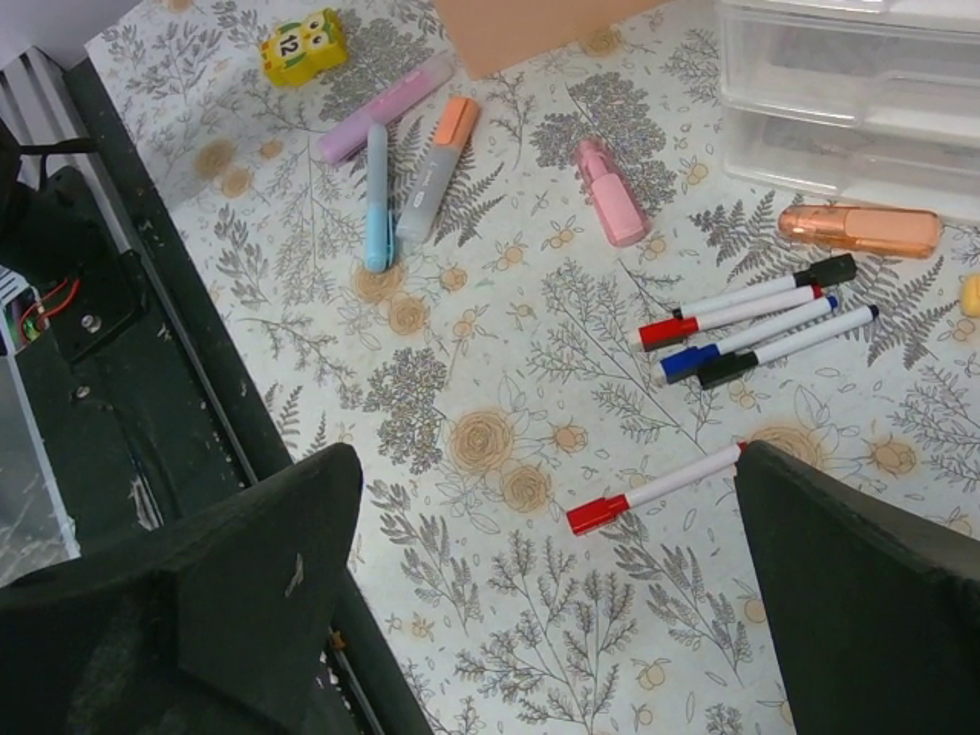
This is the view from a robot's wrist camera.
**Question:** If the pink highlighter seen at column 623, row 221 tows the orange highlighter seen at column 899, row 233 behind it, which way is the pair heading in the image, right or left?
**Answer:** left

**Question:** Assuming the lens faces north, is the pink highlighter seen at column 623, row 221 east or west of the purple highlighter seen at column 343, row 138?
**Answer:** east

**Question:** To line the purple highlighter seen at column 343, row 138 up horizontally with the orange highlighter seen at column 899, row 233 in the image, which way should it not slide, left or right?
**Answer:** left

